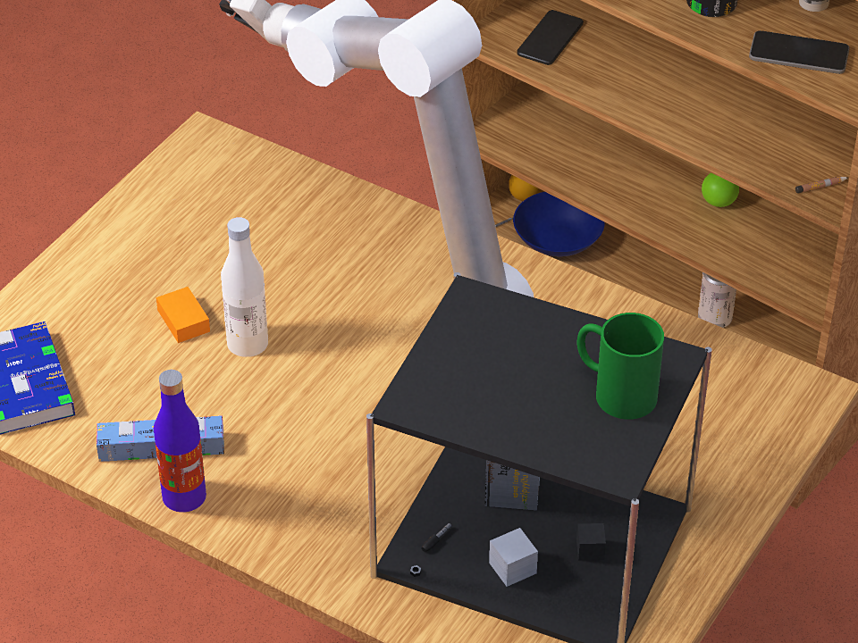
Question: What depth would a depth sensor at the camera report for the bottle located at x=243, y=294?
a) 1.24 meters
b) 3.09 meters
c) 4.87 meters
d) 1.96 meters
Answer: b) 3.09 meters

Question: What's the camera depth reading for the block located at x=182, y=314?
a) 1.55 meters
b) 0.75 meters
c) 0.36 meters
d) 3.20 meters
Answer: d) 3.20 meters

Question: How far away from the viewer does the plug located at x=434, y=538 sit?
a) 2.91 meters
b) 4.24 meters
Answer: a) 2.91 meters

